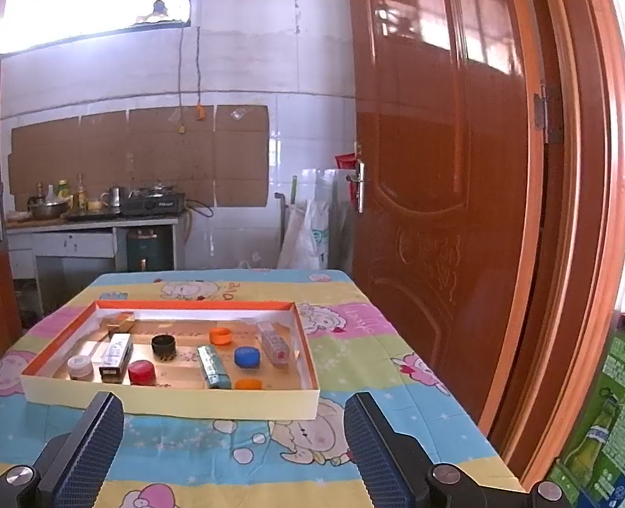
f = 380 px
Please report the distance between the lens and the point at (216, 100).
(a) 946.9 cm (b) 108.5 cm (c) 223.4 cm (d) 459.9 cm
(c) 223.4 cm

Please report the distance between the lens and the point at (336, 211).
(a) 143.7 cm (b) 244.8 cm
(b) 244.8 cm

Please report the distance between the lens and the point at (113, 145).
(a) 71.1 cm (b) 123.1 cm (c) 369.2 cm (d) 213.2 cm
(d) 213.2 cm

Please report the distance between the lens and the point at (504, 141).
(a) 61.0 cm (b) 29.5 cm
(a) 61.0 cm

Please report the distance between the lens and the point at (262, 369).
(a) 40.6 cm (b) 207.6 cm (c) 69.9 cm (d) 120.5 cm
(a) 40.6 cm

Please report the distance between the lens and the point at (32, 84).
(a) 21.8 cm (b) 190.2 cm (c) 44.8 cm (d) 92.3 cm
(b) 190.2 cm

